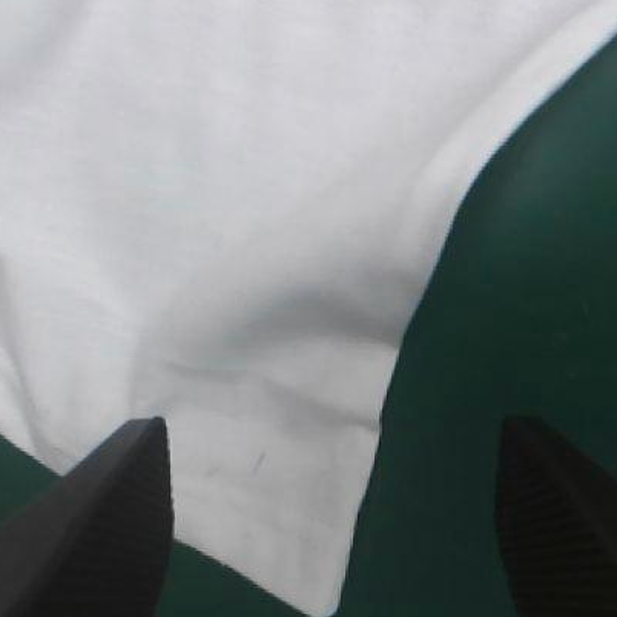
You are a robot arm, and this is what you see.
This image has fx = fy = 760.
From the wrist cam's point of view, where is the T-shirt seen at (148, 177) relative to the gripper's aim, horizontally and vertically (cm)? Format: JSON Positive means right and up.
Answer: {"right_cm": -4, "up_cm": 3}
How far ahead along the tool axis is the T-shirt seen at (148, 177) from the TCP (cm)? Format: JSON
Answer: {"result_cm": 7}
